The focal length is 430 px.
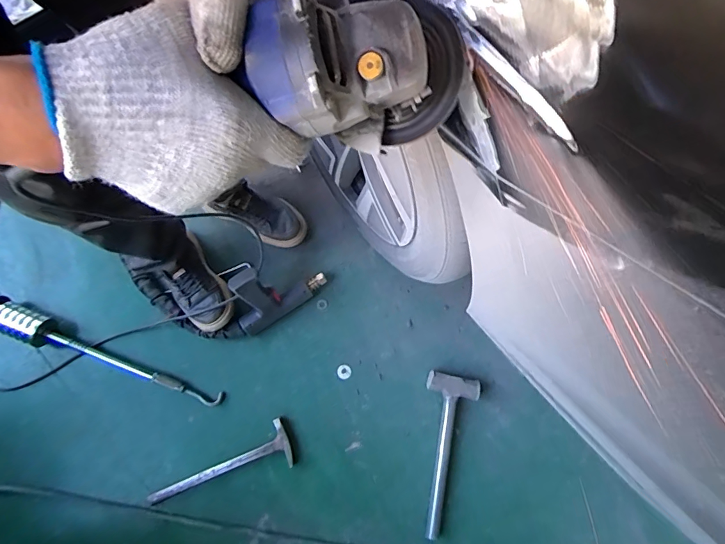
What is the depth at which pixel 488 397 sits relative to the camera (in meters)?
0.908

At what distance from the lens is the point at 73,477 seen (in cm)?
82.3

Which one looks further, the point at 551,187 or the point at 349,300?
the point at 349,300

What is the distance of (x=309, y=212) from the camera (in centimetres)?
101.1

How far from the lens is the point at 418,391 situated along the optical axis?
0.917 metres

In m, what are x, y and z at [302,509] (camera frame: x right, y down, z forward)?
(-0.119, 0.468, 0.839)

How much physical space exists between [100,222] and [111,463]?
1.749ft

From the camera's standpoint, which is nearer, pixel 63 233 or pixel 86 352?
pixel 86 352

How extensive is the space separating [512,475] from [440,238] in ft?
1.865

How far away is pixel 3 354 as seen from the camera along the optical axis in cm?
88.5

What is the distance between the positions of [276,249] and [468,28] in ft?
2.406

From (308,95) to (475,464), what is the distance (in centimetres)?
84.5

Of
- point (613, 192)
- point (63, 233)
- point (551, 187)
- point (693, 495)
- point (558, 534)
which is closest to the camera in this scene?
point (613, 192)

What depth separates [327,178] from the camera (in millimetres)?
1000

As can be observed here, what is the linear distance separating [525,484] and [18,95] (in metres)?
0.946

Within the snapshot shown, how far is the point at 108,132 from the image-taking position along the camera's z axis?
0.683 ft

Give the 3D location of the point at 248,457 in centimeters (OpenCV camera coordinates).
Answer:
(-23.4, 38.1, 87.1)

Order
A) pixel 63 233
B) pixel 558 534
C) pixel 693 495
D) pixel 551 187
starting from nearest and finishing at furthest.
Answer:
pixel 551 187 < pixel 693 495 < pixel 558 534 < pixel 63 233

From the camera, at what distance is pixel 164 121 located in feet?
0.698

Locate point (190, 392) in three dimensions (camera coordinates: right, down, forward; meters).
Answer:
(-0.363, 0.254, 0.895)

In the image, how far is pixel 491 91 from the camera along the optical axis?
287mm

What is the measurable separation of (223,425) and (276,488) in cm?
17.0
